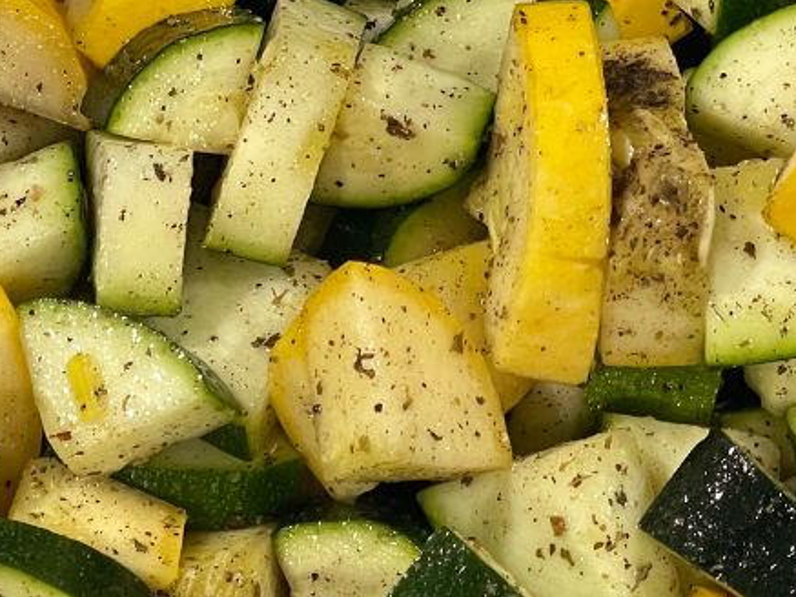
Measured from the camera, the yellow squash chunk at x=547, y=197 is 40.2 centimeters away.
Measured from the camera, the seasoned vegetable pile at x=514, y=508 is 41.1 centimeters away.
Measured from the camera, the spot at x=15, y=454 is 41.9 centimeters away.
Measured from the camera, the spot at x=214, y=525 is 41.7 centimeters away.
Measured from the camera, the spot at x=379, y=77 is 42.3 centimeters away.
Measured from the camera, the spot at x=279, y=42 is 42.0 centimeters away.
